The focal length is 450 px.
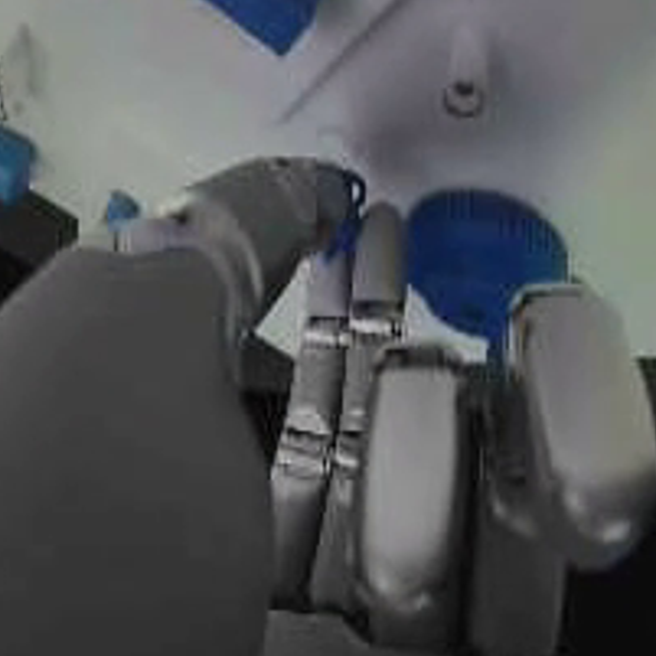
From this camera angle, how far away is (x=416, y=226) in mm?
151

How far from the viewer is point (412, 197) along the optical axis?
0.491 ft

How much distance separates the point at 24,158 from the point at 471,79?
239 millimetres

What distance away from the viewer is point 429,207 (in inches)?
5.74

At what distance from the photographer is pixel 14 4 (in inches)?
4.66

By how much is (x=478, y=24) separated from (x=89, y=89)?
14.7 centimetres

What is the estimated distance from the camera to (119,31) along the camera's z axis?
123 millimetres

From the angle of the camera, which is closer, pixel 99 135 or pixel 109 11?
pixel 109 11

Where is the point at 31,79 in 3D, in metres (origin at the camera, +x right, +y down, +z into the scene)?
(-0.129, -0.094, 0.158)

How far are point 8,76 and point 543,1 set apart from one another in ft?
0.598

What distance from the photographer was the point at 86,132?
0.183 meters

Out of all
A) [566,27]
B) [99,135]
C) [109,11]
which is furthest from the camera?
[99,135]

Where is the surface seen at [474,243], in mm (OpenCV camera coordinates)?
(46, -21, 136)

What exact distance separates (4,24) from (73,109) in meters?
0.049

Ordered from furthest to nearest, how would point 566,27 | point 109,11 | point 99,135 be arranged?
point 99,135 > point 109,11 > point 566,27

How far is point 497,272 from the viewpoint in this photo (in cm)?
13.8

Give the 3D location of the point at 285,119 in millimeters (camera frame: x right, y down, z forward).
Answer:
(-12, -54, 137)

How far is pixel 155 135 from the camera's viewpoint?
6.63 inches

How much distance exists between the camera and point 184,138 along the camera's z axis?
0.535 feet

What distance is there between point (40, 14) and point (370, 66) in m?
0.118

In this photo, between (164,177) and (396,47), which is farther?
(164,177)

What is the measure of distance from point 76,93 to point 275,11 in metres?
0.129

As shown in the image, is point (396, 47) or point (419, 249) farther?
point (419, 249)
